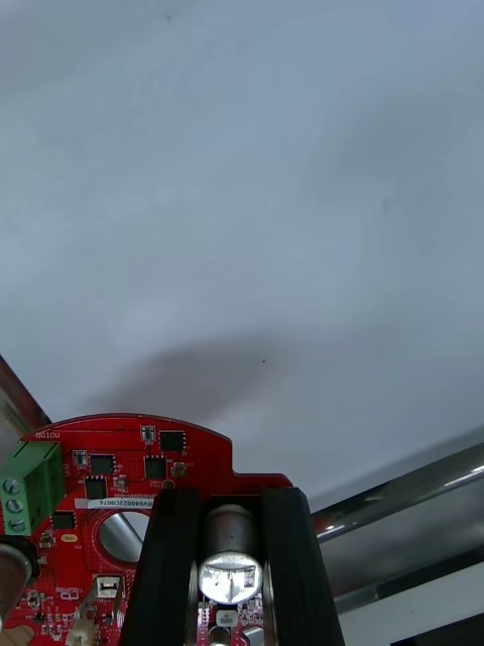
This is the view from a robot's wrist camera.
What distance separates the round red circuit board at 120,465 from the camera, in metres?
Around 0.106 metres.
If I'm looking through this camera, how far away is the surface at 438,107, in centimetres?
The depth is 11.9 centimetres.
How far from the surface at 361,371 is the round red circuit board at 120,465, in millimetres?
They're about 93 millimetres apart.
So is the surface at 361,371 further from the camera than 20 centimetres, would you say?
no
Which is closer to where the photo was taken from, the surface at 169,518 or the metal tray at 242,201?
The surface at 169,518 is the nearer one.
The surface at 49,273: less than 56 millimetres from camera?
no
